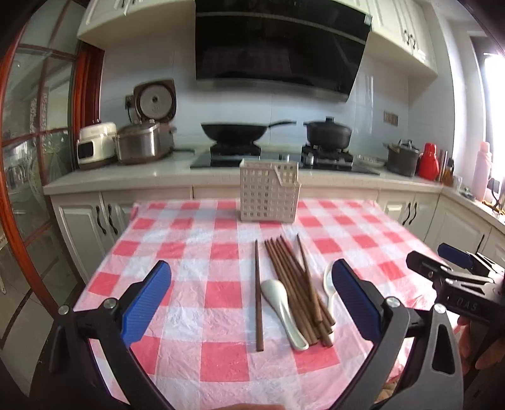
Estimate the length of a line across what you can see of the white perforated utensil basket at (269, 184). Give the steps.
Actual size: about 14.1 cm
Opposite edges: (241, 189), (299, 192)
Size in the image = sqrt((299 - 241)^2 + (192 - 189)^2) = 58 px
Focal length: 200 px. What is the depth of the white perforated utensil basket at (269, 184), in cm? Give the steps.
Distance from the camera = focal length * actual size / size in the image = 200 * 14.1 / 58 = 48.6 cm
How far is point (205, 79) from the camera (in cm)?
85.6
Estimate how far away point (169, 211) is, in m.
0.545
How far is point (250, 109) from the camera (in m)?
1.057
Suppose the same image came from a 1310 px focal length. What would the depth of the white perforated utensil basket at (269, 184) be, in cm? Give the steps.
Distance from the camera = focal length * actual size / size in the image = 1310 * 14.1 / 58 = 318.5 cm
